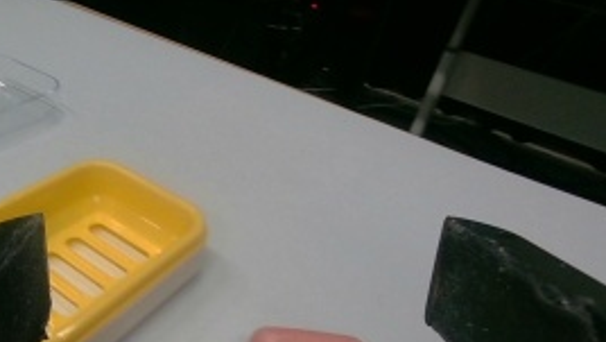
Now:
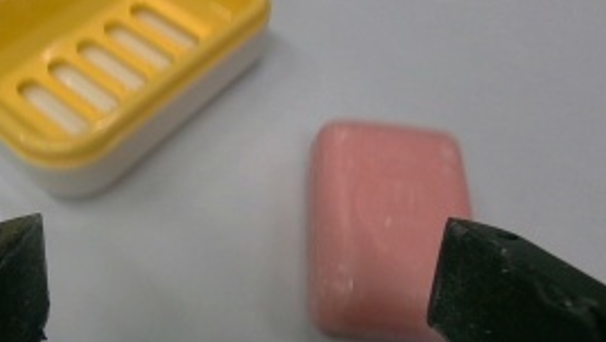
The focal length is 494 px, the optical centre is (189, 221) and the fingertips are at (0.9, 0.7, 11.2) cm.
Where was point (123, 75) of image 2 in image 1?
[83, 284]
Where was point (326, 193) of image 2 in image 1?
out of view
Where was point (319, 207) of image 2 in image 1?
out of view
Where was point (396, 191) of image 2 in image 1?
out of view
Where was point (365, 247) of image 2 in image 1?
out of view
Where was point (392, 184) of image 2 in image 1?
out of view
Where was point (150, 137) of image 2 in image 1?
[107, 339]
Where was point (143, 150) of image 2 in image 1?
out of view
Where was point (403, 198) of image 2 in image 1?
out of view
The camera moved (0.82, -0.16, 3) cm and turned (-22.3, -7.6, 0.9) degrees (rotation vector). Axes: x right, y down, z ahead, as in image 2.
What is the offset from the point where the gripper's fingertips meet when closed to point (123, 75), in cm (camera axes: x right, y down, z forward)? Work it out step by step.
In image 1: (83, 284)
Lens distortion: small
Without the rotation = (83, 284) rotated by (22.3, 7.6, -0.9) degrees = (148, 90)
Parallax in x = 148 - 123 = 25 px
Pixels from centre = 148 - 189 = -41 px
Depth = (focal length * move right - pixels from centre * move ahead) / parallax = (494 * 0.82 - (-41) * 3) / 25 = (405.08 - (-123)) / 25 = 528.08 / 25 = 21.1 cm
Right of the camera = (x - centre x) * depth / focal length = (123 - 189) * 21.1 / 494 = -2.8 cm
Down from the camera = (y - centre y) * depth / focal length = (75 - 221) * 21.1 / 494 = -6.2 cm
From the fingertips = (right, down, depth) - fingertips = (-2.8, -6.2, 21.1) - (0.9, 0.7, 11.2) = (-3.7, -6.9, 9.9) cm
If I closed now, would that point be between the fingertips? no
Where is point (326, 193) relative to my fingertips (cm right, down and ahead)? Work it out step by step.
In image 1: out of view, so can't triangulate
Estimated depth ~ 17.2 cm
Right of the camera = (x - centre x) * depth / focal length = (326 - 189) * 17.2 / 494 = 4.8 cm
Down from the camera = (y - centre y) * depth / focal length = (193 - 221) * 17.2 / 494 = -1.0 cm
From the fingertips = (right, down, depth) - fingertips = (4.8, -1.0, 17.2) - (0.9, 0.7, 11.2) = (3.9, -1.7, 6.0) cm
If I closed now, would that point be between the fingertips? no
